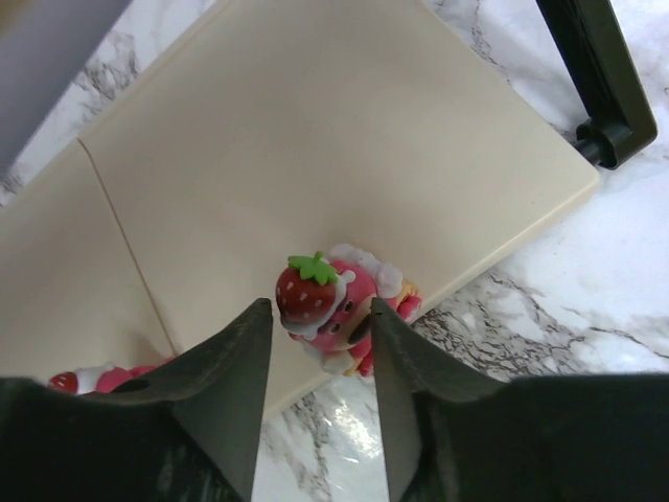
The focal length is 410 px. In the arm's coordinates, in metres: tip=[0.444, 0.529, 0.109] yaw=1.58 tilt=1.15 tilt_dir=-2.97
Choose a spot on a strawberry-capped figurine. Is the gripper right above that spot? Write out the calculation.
Strawberry-capped figurine: at (329, 310)
Going straight down, the gripper lands at: (320, 307)
Gap right in the picture ≈ 0.006 m
Gap up in the picture ≈ -0.002 m
Picture right, in the arm's axes = (cos(yaw), sin(yaw)) = (cos(1.58), sin(1.58)) = (-0.009, 1.000)
Picture up, in the arm's axes = (-sin(yaw), cos(yaw)) = (-1.000, -0.009)
Move = gap right × picture right + gap up × picture up = 0.006 × (-0.009, 1.000) + (-0.002) × (-1.000, -0.009) = (0.002, 0.006) m
New position = tip + move = (0.444, 0.529) + (0.002, 0.006) = (0.446, 0.535) m
Distance to move = √(0.002² + 0.006²) = 0.006 m
Lined up (within 0.02 m)? 0.006 < 0.02, so yes
